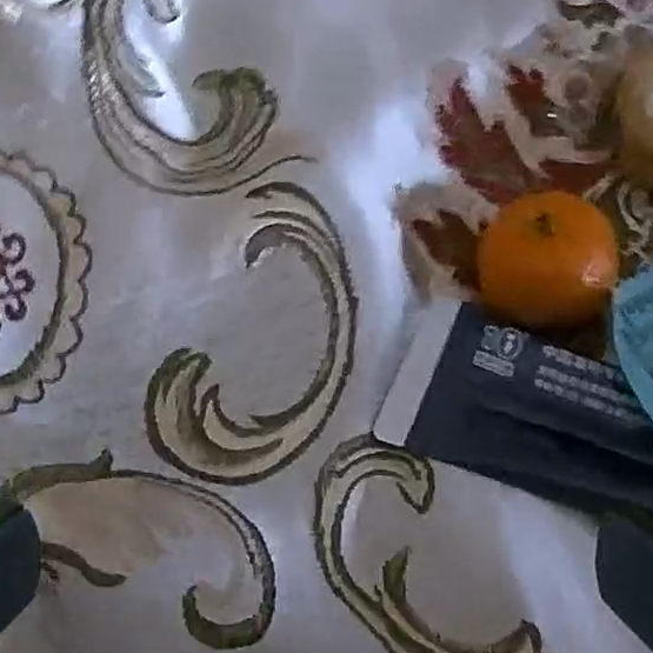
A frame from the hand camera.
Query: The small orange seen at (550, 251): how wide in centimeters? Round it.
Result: 4 centimeters
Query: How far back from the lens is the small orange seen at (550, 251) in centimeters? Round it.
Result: 22 centimeters
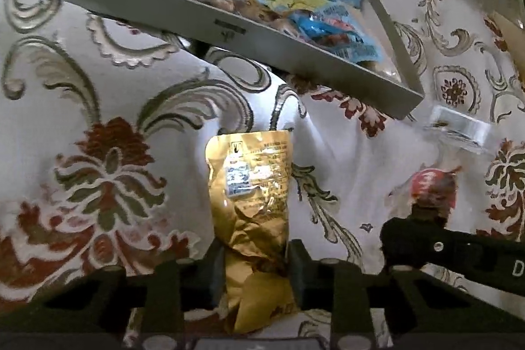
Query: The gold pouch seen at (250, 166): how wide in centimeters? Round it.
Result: 3 centimeters
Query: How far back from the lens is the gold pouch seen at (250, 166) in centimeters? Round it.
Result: 14 centimeters
